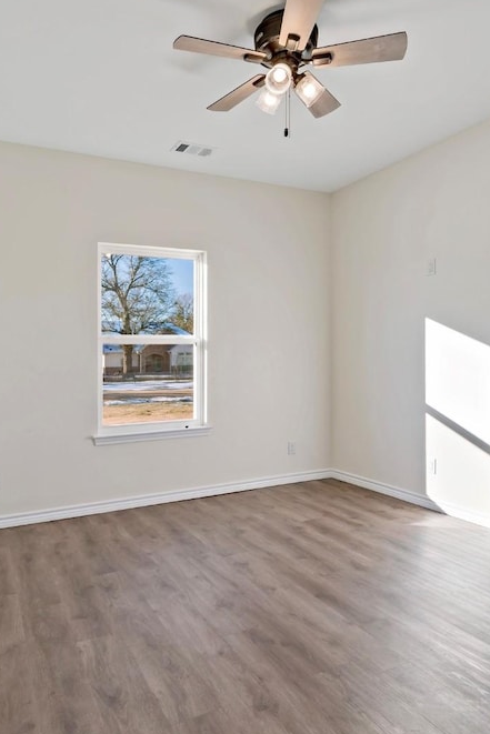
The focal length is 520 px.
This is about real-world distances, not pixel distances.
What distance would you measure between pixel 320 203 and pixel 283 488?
2.76 m

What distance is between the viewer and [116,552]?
3334 mm

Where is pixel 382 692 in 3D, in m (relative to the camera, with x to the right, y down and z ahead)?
(0.49, 1.17, 2.05)

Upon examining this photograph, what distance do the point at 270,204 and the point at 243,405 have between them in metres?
1.89

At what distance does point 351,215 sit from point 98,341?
265cm

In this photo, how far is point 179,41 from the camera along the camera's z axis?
207 cm

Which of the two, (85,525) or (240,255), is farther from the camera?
(240,255)

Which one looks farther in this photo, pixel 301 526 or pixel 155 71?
pixel 301 526

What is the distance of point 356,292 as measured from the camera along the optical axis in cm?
496

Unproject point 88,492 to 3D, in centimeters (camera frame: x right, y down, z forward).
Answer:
(-121, 95, 407)

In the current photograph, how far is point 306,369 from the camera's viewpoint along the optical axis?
5.13 meters

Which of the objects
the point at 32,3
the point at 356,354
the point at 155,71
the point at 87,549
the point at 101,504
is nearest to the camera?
the point at 32,3

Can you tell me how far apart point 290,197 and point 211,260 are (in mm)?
1095

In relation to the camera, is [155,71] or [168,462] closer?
[155,71]

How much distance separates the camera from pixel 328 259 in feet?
17.2

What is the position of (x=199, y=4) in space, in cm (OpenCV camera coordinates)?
(-21, -165, 225)

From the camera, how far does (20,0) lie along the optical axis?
2166 millimetres

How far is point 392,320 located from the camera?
4.58 meters

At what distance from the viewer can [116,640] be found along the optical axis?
2.35 m

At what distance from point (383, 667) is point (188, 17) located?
293 cm

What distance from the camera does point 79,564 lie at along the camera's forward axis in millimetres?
3142

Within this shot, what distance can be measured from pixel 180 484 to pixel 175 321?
4.53 ft

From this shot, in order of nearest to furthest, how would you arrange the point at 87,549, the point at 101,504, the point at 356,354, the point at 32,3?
the point at 32,3 < the point at 87,549 < the point at 101,504 < the point at 356,354
